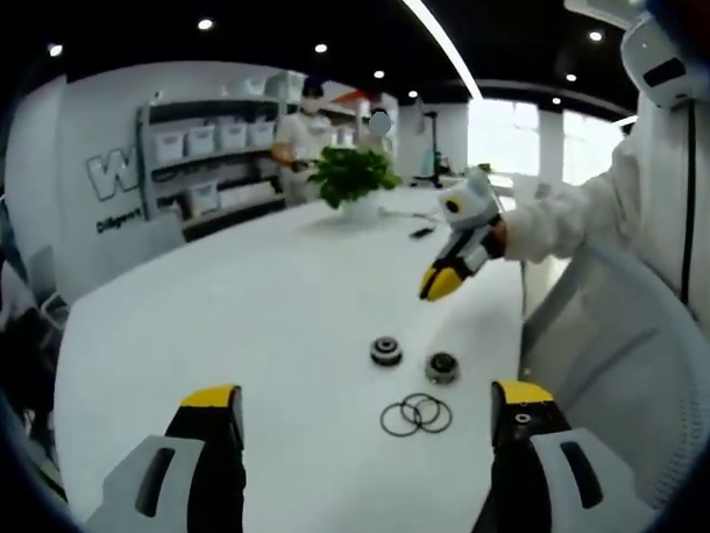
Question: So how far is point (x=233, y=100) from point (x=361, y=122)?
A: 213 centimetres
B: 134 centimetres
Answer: A

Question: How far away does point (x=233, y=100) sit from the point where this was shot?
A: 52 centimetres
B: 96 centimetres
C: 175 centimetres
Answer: C

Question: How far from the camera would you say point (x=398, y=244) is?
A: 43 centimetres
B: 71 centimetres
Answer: B

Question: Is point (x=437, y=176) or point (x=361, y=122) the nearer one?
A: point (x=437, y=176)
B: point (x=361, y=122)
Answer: A

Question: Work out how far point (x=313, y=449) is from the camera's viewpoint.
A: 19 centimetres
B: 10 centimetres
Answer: A

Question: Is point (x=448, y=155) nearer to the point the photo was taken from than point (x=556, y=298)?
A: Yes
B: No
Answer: B

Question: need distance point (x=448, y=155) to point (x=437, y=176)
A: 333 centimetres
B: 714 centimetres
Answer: A

